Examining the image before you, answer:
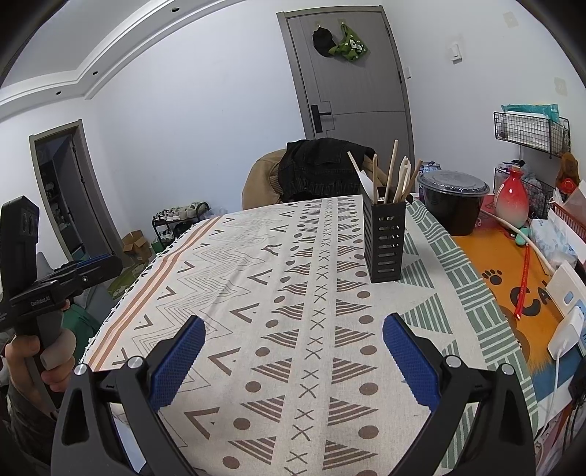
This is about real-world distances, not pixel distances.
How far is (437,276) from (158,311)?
1.571ft

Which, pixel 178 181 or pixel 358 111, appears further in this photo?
pixel 178 181

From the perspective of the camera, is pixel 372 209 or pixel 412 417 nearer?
pixel 412 417

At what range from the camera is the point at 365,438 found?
0.142 metres

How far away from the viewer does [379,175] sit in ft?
2.189

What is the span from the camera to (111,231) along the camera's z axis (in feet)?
6.958

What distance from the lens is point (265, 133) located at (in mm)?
1663

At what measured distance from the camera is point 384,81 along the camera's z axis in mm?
1296

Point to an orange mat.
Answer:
(513, 278)

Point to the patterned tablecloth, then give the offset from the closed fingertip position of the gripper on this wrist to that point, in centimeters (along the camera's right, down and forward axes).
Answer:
(293, 293), offset (0.0, 2.8, 20.9)

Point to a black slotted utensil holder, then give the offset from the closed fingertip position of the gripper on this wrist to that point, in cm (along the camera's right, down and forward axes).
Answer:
[385,238], offset (12.0, -5.3, 15.0)

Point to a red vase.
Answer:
(513, 198)

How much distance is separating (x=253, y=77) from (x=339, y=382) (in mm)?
1986

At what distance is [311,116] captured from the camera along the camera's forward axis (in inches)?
60.98

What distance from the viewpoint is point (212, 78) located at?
1407 mm

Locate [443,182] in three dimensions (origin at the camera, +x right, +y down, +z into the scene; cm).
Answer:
(29.8, -13.5, 35.8)

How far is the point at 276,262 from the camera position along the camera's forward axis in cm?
41.7

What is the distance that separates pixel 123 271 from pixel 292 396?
3.034 meters

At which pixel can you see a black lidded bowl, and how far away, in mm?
[454,198], 332 mm

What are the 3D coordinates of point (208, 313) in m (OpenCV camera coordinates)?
(-0.133, 0.098, 0.328)

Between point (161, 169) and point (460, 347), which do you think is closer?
point (460, 347)

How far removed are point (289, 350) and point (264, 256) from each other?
0.227 metres
